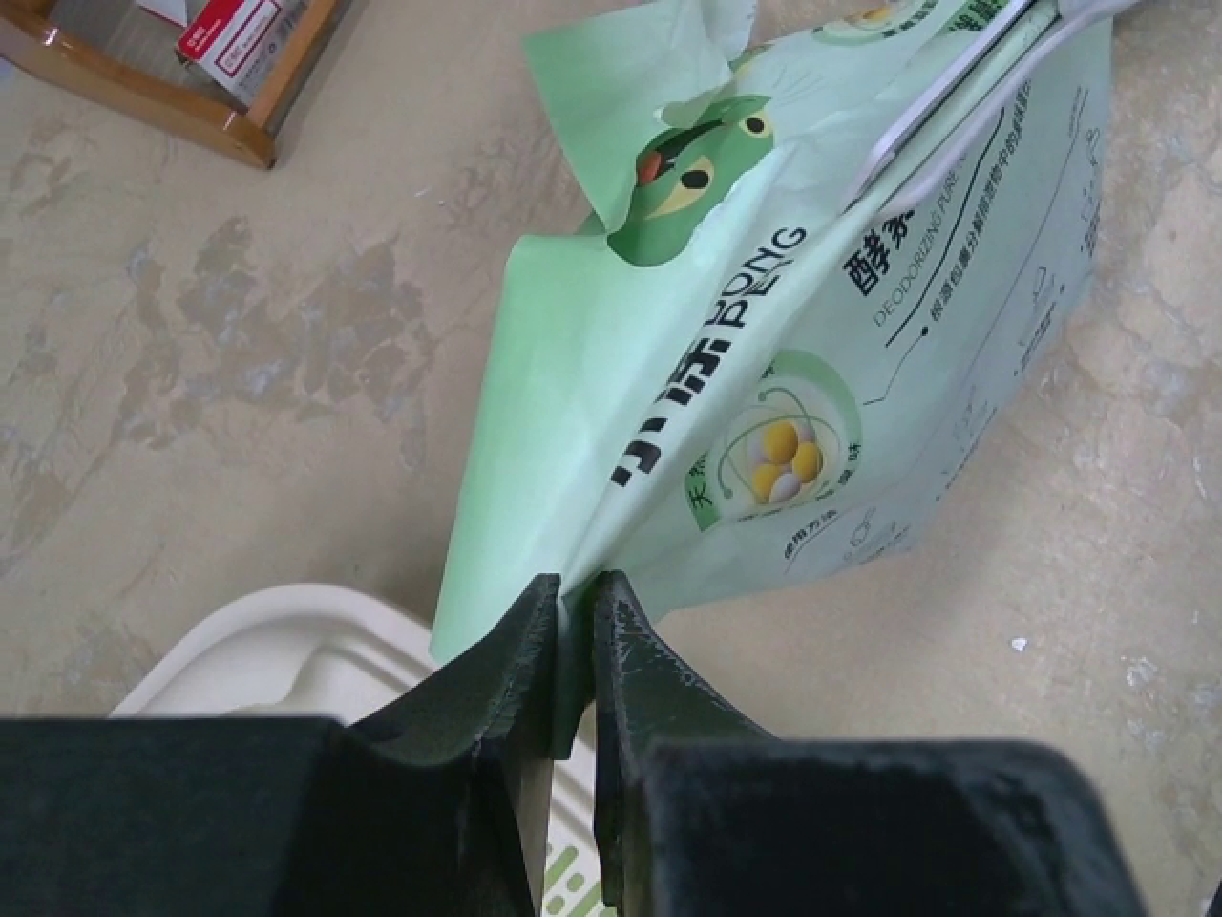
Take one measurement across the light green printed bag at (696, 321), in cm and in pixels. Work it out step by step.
Real size ≈ 14.9 cm
Endpoints: (505, 291), (1022, 373)
Size in pixels = sqrt((1022 - 505)^2 + (373 - 291)^2) = 523 px
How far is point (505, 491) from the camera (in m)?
0.170
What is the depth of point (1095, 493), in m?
0.304
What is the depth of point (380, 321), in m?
0.363
